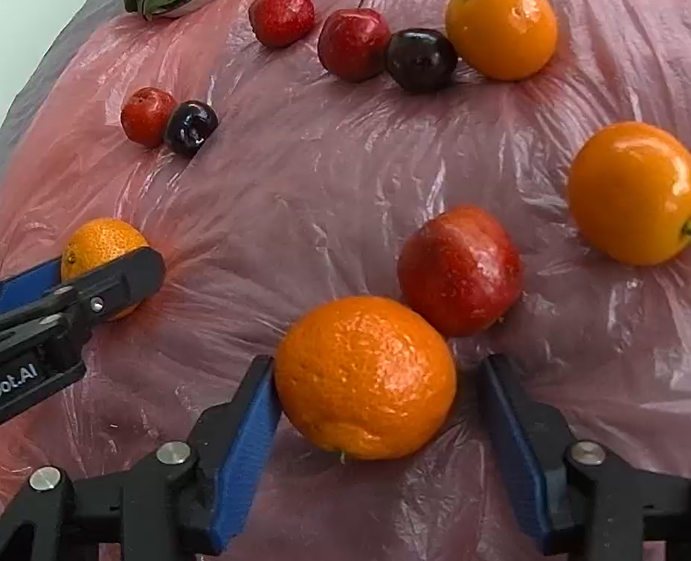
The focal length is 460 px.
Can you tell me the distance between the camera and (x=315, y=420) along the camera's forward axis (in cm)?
10.0

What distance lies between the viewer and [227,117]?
0.671 feet

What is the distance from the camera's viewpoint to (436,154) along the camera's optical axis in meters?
0.139

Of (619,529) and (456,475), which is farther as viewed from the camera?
(456,475)

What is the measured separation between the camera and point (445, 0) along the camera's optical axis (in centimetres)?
17.5

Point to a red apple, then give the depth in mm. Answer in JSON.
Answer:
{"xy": [459, 270], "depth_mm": 105}

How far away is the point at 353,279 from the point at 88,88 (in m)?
0.288

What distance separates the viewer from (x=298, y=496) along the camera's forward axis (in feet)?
0.368

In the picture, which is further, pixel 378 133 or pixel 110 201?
pixel 110 201

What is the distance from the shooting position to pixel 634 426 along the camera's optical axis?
3.25 inches

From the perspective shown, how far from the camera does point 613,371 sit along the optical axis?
0.090 metres

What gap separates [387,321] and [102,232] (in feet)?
0.443

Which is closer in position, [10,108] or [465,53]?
[465,53]

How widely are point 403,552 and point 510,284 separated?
2.77 inches

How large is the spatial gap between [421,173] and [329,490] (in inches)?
3.81

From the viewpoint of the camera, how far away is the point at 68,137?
0.265 meters

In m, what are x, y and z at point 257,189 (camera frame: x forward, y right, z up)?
(0.170, -0.034, 0.034)

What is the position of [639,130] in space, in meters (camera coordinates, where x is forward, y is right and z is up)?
(0.089, 0.070, 0.035)
